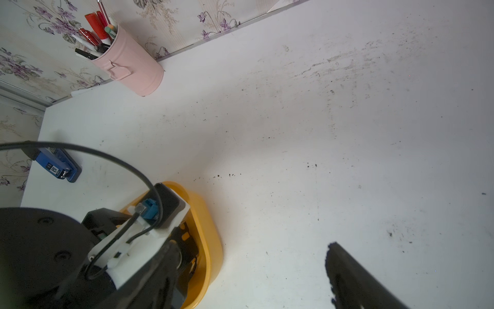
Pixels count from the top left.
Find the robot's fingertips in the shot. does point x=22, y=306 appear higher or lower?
Lower.
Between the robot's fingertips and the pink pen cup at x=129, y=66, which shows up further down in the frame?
The robot's fingertips.
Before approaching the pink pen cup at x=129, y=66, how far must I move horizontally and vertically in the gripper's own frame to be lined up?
Left by 0.255 meters / up by 0.079 meters.
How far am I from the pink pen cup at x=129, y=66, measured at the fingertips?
~0.432 meters.
